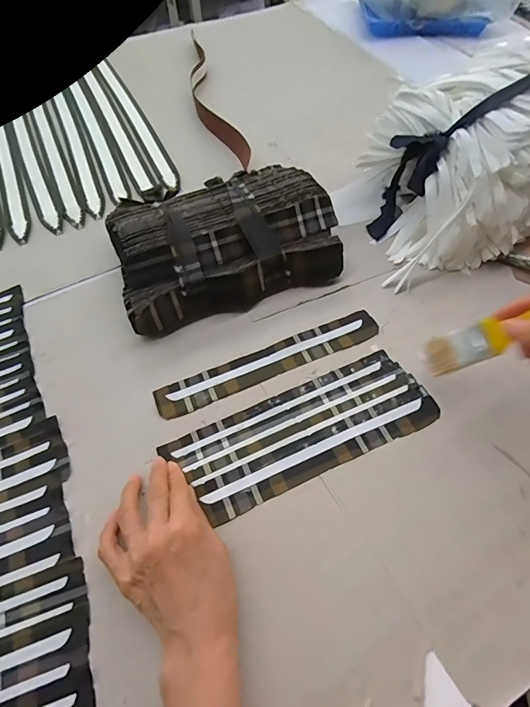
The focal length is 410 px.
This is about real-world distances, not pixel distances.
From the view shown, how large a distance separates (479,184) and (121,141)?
1.976 feet

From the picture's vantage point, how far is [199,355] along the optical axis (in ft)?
1.54

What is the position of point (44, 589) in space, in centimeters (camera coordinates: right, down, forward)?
(-18.0, 19.2, 33.3)

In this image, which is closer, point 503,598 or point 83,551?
point 503,598

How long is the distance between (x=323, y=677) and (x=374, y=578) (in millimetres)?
78

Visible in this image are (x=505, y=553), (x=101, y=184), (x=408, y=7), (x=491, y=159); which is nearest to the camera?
(x=505, y=553)

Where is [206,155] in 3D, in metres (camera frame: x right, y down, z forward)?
(-0.099, -0.336, 0.690)

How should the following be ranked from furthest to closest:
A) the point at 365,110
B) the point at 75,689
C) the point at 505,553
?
the point at 365,110 → the point at 505,553 → the point at 75,689

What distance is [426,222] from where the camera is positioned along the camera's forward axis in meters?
0.52

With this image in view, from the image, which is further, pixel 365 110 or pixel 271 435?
pixel 365 110

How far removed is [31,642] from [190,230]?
16.40 inches

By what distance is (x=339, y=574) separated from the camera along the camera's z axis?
33.4cm

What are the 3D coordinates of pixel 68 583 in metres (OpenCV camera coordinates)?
(-0.162, 0.189, 0.336)

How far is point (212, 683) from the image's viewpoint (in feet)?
0.86

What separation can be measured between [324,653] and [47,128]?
922 mm

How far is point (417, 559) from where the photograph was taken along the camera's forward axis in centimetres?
33.7

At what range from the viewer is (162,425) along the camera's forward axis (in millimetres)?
419

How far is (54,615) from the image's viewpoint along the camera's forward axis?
32.3cm

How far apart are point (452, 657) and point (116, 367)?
0.40m

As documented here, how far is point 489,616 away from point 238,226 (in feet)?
1.45

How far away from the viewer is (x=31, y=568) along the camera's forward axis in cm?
34.3

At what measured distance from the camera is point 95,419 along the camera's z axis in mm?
426

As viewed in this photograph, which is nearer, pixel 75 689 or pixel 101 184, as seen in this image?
pixel 75 689
